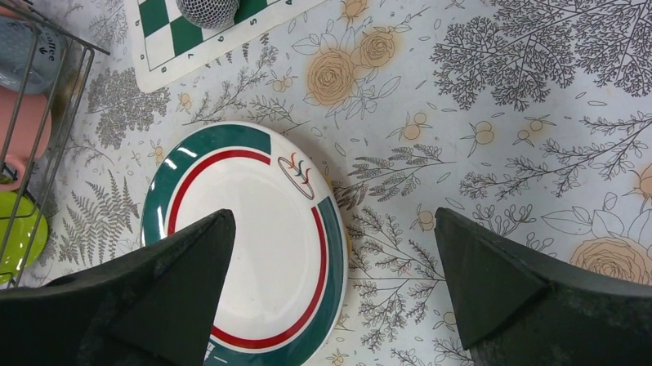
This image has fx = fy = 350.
(1) Is the plate @ (234, 167) to the gripper's left or to its right?
Solution: left
(2) What forward distance along the approach axis separates the fingertips from the plate @ (234, 167), in centimetres? No need to be exact. Number only.
Solution: 11
(3) Give the depth of the pink mug @ (2, 98) relative to the camera. Use centimetres. No need to be exact. Number only.
Solution: 34
(4) The pink mug @ (2, 98), left of the hand or right of it?
Solution: left
